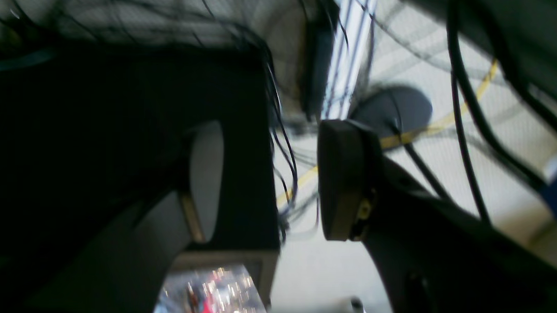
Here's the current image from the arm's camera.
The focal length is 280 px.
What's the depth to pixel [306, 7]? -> 50.4 cm
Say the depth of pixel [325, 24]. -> 52.4 cm
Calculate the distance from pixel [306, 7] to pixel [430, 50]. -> 29.6 cm
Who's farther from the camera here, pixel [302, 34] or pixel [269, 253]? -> Pixel [302, 34]
